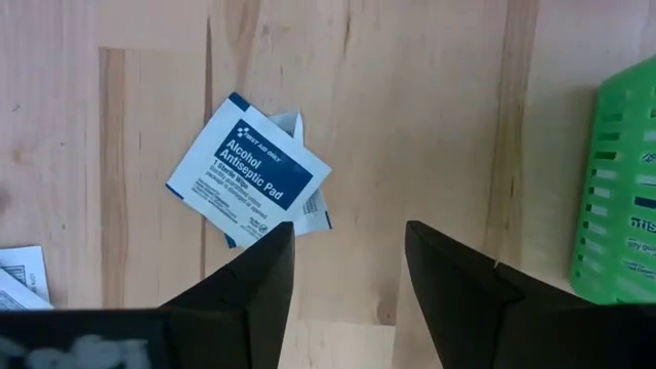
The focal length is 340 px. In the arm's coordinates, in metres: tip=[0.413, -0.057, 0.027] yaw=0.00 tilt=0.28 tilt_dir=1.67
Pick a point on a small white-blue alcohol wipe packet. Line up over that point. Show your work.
Small white-blue alcohol wipe packet: pixel (247, 177)
Where the gripper would land: (352, 220)
Offset right in the image ≈ -0.043 m
Offset up in the image ≈ 0.019 m
Image right, in the arm's axes = (cos(yaw), sin(yaw)) = (cos(0.00), sin(0.00)) = (1.000, 0.000)
Image up, in the arm's axes = (-sin(yaw), cos(yaw)) = (0.000, 1.000)
Move = offset right × image right + offset up × image up = -0.043 × (1.000, 0.000) + 0.019 × (0.000, 1.000) = (-0.043, 0.019) m
New position = tip + move = (0.413, -0.057) + (-0.043, 0.019) = (0.370, -0.038) m
Distance to move = √((-0.043)² + 0.019²) = 0.047 m
Already lined up (within 0.02 m)? 0.047 ≥ 0.02, so no
